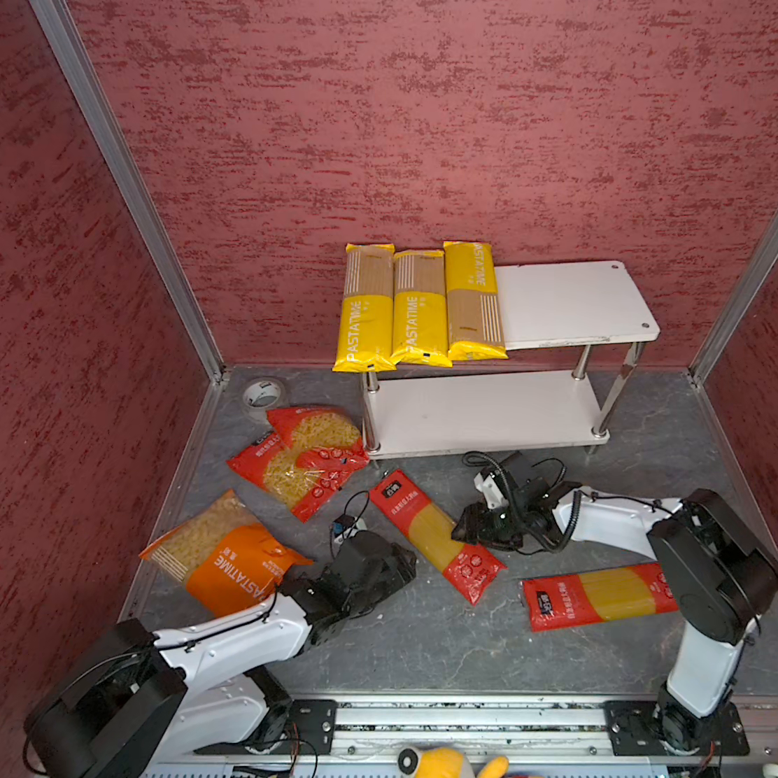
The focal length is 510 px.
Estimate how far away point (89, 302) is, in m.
0.820
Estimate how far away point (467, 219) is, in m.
0.954
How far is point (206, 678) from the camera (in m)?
0.483
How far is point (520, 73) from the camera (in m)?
0.772
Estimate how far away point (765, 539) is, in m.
1.007
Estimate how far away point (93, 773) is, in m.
0.403
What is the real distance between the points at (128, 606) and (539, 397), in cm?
89.4
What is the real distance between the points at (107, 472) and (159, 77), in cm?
64.0
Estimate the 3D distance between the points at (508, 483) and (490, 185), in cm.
53.3
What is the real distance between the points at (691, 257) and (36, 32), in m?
1.154
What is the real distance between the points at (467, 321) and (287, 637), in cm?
50.4
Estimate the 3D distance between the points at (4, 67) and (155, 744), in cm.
83.3
